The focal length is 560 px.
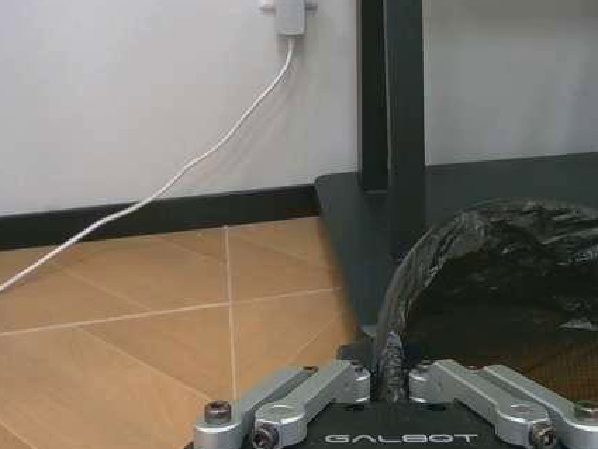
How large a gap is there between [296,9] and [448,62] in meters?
0.275

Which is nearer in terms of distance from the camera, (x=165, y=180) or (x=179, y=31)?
(x=179, y=31)

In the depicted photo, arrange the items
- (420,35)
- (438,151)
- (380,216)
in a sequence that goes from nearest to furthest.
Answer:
(420,35) → (380,216) → (438,151)

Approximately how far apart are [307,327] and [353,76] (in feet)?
1.364

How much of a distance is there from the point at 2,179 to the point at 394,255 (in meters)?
0.626

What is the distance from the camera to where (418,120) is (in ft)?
2.044

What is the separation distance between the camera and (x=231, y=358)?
2.214ft

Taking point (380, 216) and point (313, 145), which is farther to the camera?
point (313, 145)

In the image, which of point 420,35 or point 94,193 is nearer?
point 420,35

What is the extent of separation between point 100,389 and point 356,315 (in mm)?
303

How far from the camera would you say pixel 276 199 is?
0.964 m

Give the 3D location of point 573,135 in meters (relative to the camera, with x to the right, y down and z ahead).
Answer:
(0.513, -0.166, 0.990)

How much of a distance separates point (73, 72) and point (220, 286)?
0.378 m

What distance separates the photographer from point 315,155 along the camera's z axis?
943 mm

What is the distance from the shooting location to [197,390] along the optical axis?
631mm

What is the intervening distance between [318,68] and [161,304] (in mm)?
430

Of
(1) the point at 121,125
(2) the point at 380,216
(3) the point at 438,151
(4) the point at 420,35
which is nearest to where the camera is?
(4) the point at 420,35

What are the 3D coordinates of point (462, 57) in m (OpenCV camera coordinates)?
(0.272, -0.279, 0.901)

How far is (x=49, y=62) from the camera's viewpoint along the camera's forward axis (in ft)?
2.727

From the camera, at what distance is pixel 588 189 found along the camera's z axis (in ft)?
2.710

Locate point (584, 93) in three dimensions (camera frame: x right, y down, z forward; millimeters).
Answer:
(517, -237, 954)

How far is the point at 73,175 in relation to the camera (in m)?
0.911

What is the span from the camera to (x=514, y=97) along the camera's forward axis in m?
0.944
